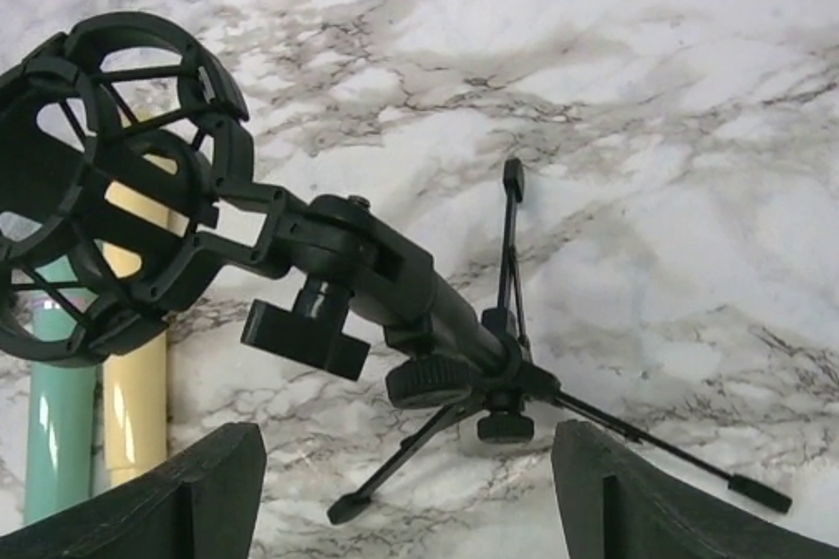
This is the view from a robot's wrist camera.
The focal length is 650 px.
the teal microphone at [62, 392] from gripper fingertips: 31 cm.
